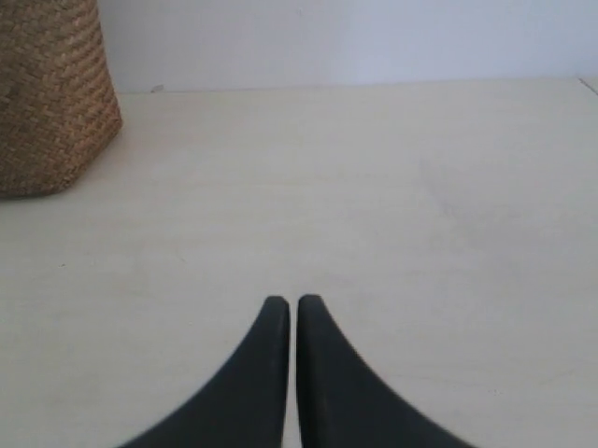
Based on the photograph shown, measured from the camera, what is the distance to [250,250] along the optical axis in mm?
385

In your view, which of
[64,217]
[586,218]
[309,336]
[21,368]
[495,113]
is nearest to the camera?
[309,336]

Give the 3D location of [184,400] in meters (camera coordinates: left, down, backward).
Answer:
(0.068, 0.118, -0.279)

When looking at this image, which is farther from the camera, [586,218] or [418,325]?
[586,218]

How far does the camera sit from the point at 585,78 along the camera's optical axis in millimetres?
618

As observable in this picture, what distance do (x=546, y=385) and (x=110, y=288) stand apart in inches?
12.02

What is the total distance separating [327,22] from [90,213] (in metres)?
0.37

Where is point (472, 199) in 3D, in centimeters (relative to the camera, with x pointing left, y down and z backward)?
(-15.8, -0.5, -41.8)

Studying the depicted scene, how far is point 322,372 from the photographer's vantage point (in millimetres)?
79

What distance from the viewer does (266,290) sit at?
13.65 inches

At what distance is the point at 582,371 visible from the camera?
0.28m

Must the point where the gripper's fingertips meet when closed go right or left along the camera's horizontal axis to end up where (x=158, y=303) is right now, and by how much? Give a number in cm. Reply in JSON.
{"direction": "left", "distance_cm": 10.3}

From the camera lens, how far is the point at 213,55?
0.63 metres

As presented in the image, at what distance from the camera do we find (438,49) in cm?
61.0

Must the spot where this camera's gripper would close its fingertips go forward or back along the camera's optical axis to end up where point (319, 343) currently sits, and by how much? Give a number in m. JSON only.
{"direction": "back", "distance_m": 0.031}

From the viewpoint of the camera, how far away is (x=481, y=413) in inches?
10.20

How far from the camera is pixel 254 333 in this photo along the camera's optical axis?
0.09 meters

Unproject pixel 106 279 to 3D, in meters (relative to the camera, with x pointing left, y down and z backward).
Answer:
(0.151, 0.060, -0.368)

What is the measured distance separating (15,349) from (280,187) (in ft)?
0.83

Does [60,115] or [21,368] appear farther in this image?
[60,115]

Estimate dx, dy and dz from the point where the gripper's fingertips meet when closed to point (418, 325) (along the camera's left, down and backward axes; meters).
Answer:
(-0.082, 0.049, -0.191)

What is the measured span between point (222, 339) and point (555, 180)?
13.18 inches

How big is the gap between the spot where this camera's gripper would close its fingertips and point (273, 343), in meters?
0.03

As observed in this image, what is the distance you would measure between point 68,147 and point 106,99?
3.12 inches

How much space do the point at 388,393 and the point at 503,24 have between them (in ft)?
2.05

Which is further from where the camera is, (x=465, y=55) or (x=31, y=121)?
(x=465, y=55)

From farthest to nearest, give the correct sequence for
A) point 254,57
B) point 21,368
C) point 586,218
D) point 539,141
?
point 254,57 → point 539,141 → point 586,218 → point 21,368
